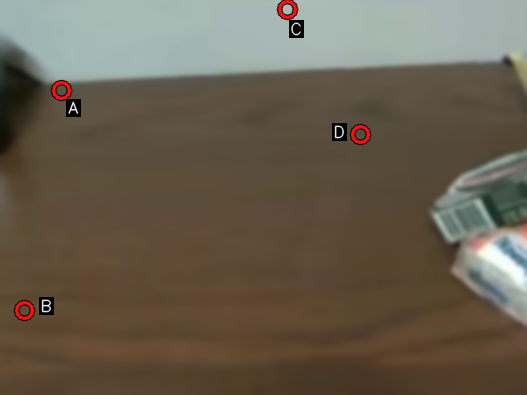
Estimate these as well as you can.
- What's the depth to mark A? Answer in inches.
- ~23.7 inches
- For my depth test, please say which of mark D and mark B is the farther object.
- mark D
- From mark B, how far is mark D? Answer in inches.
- ~10.8 inches
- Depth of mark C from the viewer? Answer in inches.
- ~22.8 inches
